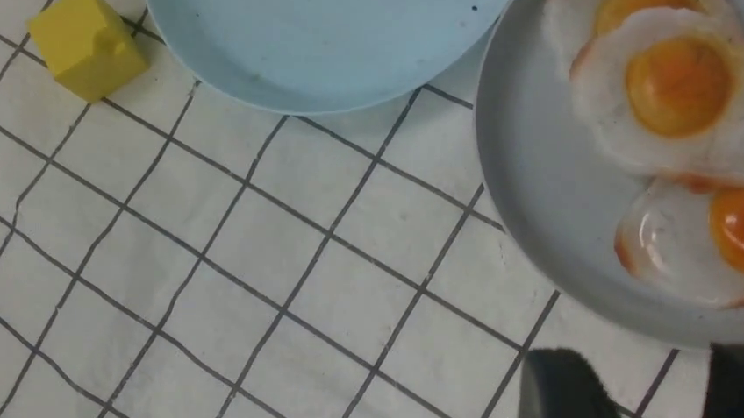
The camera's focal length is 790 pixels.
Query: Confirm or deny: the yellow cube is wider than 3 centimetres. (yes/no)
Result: yes
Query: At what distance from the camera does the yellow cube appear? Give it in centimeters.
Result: 36.8 centimetres
